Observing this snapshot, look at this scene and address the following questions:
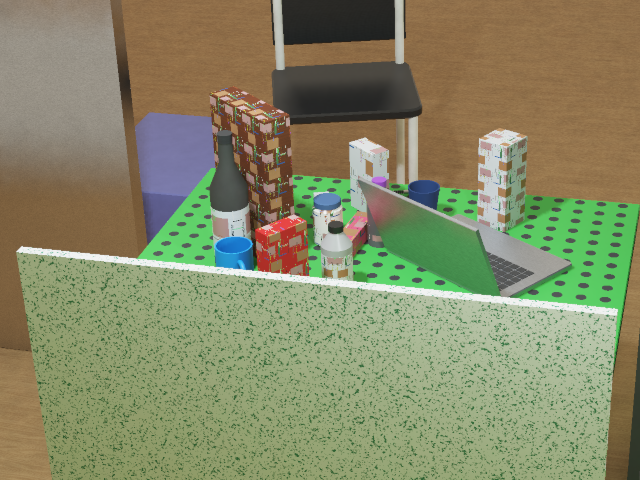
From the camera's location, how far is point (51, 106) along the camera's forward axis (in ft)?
11.10

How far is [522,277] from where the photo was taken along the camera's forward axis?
2.68 metres

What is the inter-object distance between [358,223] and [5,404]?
1.22 m

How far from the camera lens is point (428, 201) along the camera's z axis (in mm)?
2885

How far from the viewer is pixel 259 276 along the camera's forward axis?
223.6 centimetres

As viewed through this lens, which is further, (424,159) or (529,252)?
(424,159)

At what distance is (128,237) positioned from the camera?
11.483ft

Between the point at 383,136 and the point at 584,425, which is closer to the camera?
the point at 584,425

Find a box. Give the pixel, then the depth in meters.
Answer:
(502, 179), 2.830 meters

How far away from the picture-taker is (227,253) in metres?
2.62

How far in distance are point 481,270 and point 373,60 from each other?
324.2 centimetres

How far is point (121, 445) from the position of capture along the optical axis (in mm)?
2482

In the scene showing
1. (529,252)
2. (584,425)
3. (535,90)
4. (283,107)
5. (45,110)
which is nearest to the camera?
(584,425)

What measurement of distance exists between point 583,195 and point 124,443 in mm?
2423

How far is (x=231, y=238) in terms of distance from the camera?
2.69 meters

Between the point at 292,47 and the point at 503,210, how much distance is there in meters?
3.16

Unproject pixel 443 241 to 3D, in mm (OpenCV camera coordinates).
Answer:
(235, 3, 2604)

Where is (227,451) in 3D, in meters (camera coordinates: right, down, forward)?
(-0.164, 0.374, 2.420)
